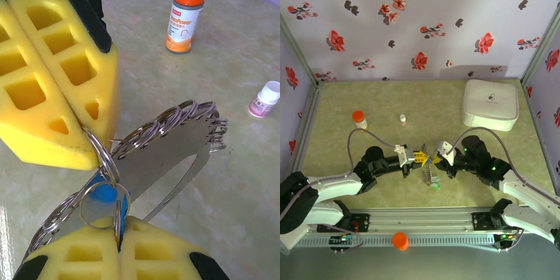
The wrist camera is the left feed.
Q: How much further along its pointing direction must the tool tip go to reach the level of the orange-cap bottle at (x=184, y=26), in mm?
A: 374 mm
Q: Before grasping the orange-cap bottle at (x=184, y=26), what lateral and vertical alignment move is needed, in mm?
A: 122 mm to the right / 88 mm up
